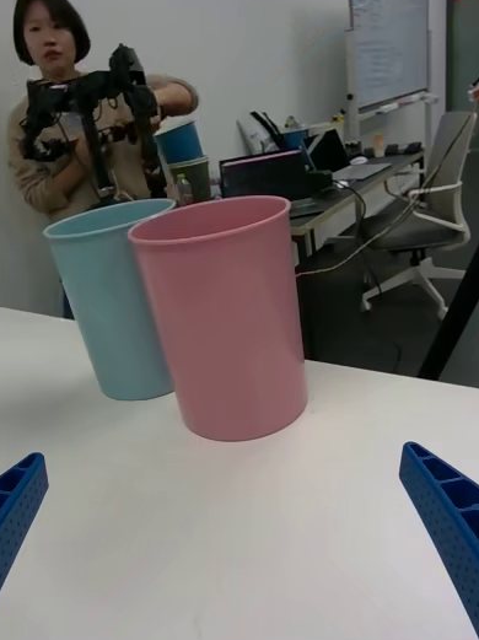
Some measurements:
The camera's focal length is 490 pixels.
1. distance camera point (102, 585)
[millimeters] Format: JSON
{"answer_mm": 355}
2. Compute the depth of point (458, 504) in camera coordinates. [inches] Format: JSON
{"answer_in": 5.1}
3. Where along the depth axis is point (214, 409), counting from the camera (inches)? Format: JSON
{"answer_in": 19.1}
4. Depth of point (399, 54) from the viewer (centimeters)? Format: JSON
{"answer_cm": 356.0}
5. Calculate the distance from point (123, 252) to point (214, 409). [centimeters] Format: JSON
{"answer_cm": 19.6}
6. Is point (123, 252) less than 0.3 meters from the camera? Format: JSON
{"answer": false}
